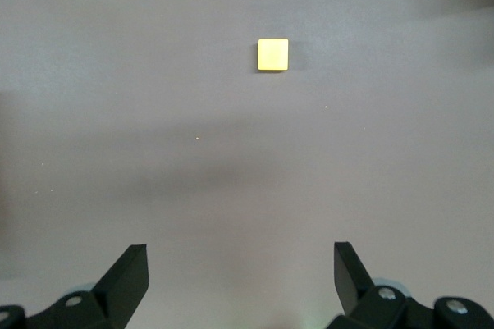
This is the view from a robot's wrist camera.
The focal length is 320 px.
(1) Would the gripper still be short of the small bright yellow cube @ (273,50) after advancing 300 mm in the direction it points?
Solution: Yes
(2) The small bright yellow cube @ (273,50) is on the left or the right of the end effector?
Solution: I'm going with right.
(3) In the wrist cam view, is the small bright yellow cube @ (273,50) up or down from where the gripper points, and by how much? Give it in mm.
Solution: Around 154 mm up, I think.
